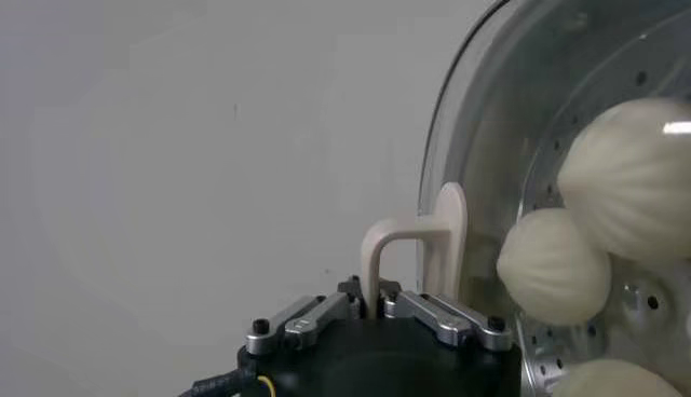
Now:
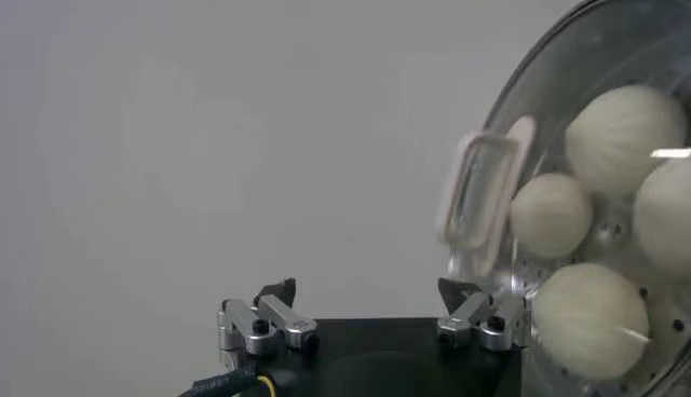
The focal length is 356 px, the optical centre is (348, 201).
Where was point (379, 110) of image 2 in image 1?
[333, 123]
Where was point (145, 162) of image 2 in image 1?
[79, 236]
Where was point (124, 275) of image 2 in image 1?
[89, 363]
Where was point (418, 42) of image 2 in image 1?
[363, 32]
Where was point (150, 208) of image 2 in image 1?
[98, 286]
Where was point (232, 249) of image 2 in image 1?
[201, 312]
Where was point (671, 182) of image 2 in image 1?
out of view
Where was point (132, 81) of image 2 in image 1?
[38, 148]
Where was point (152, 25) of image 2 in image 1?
[44, 76]
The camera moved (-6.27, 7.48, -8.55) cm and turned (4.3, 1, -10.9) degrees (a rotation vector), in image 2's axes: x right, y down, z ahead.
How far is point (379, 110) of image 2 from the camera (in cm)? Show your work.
Match in image 1: (333, 123)
Lens distortion: small
Without the rotation = (333, 123) rotated by (-4.3, -1, 10.9) degrees = (339, 148)
Parallax in x = 339 - 379 = -40 px
Pixels from centre = 339 - 348 = -9 px
Depth = (focal length * move right - pixels from centre * move ahead) / parallax = (356 * (-6.27) - (-9) * (-8.55)) / (-40) = (-2232.12 - 76.95) / (-40) = -2309.07 / (-40) = 57.7 cm
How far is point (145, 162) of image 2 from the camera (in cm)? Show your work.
Match in image 1: (79, 236)
Lens distortion: small
Without the rotation = (79, 236) rotated by (-4.3, -1, 10.9) degrees = (63, 210)
Parallax in x = 63 - 145 = -82 px
Pixels from centre = 63 - 348 = -285 px
Depth = (focal length * move right - pixels from centre * move ahead) / parallax = (356 * (-6.27) - (-285) * (-8.55)) / (-82) = (-2232.12 - 2436.75) / (-82) = -4668.87 / (-82) = 56.9 cm
